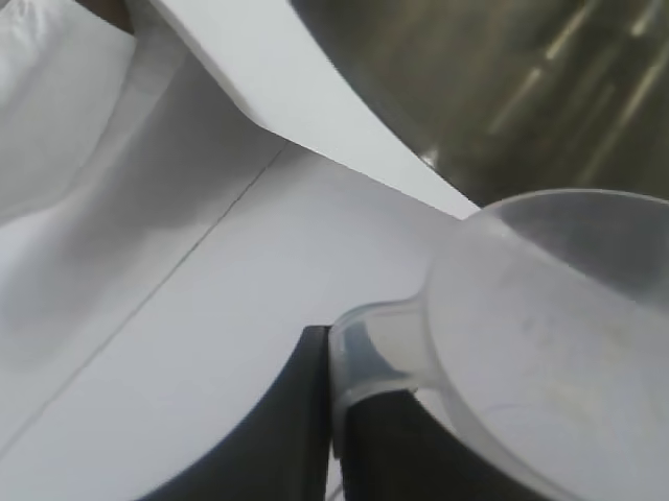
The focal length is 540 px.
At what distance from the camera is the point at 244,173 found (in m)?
0.610

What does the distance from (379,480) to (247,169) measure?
0.568 m

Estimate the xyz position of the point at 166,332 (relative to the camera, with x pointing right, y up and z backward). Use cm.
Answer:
(-18.1, -10.0, -56.4)

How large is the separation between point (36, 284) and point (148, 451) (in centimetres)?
20.4

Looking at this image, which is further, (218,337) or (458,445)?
(218,337)

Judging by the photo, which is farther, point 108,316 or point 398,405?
point 108,316

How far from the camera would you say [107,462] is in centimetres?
52.1

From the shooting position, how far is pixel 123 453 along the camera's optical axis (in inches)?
20.65

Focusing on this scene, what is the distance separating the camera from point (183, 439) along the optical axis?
53.0cm

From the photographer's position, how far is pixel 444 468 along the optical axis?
67 millimetres

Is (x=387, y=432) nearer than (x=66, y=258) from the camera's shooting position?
Yes

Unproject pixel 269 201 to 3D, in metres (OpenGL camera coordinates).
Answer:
(-0.081, 0.039, -0.605)

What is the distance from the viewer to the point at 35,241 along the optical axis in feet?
1.837

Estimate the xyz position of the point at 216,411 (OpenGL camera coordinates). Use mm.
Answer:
(-123, -174, -538)

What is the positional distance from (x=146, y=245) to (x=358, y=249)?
0.744ft

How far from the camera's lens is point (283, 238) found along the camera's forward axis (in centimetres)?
59.8

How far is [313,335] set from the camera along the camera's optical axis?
0.373 feet

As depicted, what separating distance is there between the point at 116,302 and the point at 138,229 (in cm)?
8.0

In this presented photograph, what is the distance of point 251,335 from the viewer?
1.863ft

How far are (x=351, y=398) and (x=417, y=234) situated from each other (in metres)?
0.503

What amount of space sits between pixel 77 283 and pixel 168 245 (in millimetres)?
97
